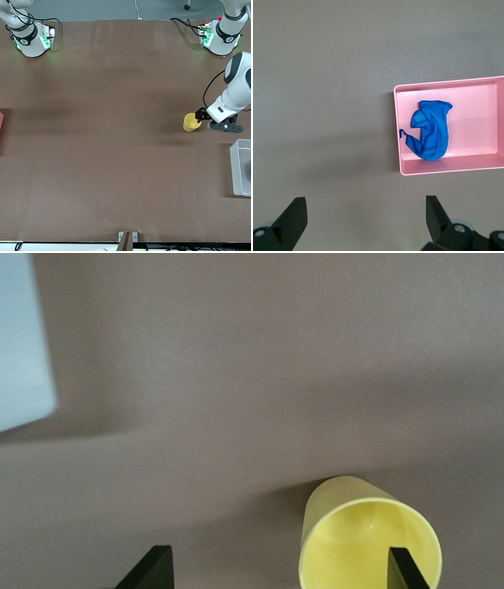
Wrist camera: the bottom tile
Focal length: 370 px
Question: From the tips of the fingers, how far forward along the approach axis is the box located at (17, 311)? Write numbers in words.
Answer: three inches

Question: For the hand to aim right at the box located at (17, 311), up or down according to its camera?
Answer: up

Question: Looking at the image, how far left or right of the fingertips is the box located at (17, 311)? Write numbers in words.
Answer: seven inches left

